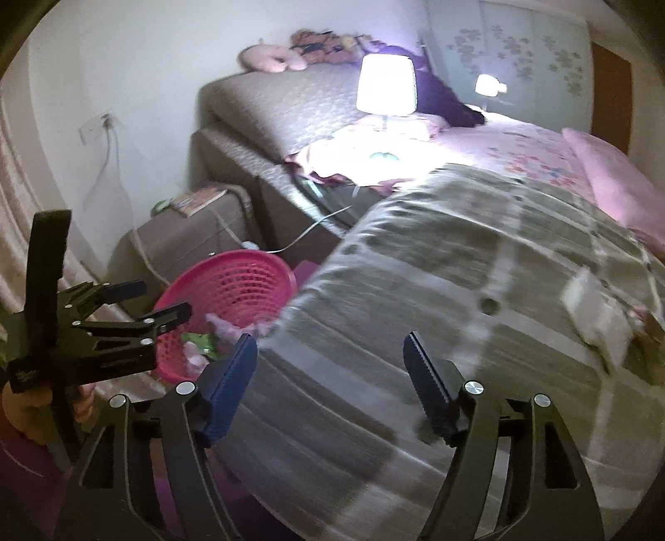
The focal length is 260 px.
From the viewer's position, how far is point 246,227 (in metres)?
0.932

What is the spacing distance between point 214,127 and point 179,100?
0.737 ft

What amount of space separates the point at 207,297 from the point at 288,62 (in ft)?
3.980

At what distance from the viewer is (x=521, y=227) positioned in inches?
8.51

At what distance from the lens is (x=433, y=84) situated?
3.475ft

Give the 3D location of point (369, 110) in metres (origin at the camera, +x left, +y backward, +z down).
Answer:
(-0.112, -0.628, -0.471)

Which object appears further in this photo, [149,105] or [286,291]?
[149,105]

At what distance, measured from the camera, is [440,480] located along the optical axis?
0.091m

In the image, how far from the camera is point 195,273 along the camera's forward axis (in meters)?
0.345

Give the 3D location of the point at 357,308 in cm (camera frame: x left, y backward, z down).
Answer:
(-1.9, -17.7, 2.4)

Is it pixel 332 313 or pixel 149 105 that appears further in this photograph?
pixel 149 105

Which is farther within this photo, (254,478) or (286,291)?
(286,291)

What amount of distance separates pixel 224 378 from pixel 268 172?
88.7 cm

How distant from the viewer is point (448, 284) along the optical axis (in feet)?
0.593

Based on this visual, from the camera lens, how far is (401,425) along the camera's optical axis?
0.387 ft

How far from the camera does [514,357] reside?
12.9 centimetres

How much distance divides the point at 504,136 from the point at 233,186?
4.430ft

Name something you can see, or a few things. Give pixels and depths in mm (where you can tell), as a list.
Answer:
- lit lamp (387, 85): 560 mm
- pale flat scrap (590, 310)
- grey patterned quilt (416, 271): 194 mm
